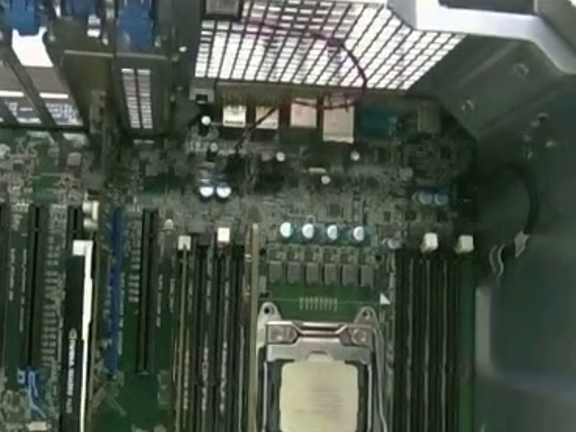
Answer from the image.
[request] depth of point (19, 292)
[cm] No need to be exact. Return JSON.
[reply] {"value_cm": 32}
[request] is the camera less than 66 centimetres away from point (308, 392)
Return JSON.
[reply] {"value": true}
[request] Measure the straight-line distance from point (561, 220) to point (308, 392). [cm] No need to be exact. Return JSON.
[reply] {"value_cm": 15}
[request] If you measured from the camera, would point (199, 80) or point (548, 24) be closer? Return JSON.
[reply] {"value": "point (548, 24)"}
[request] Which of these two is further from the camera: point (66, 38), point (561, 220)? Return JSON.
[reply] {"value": "point (561, 220)"}
